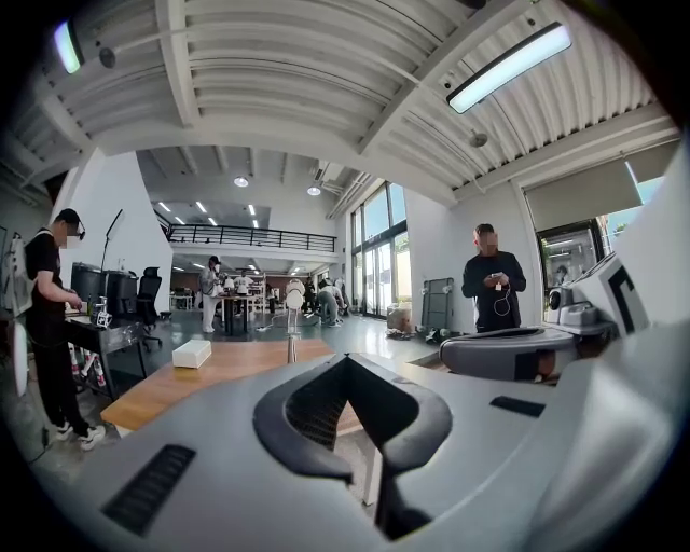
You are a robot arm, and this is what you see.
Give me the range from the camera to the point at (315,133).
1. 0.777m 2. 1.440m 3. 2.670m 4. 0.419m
2
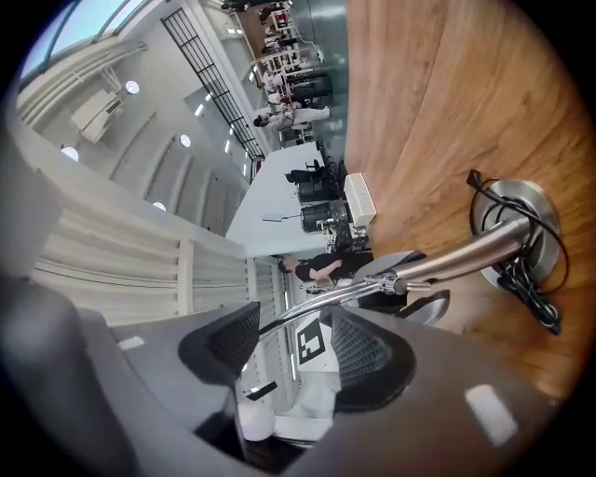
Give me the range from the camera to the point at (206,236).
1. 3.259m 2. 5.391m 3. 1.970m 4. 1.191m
3
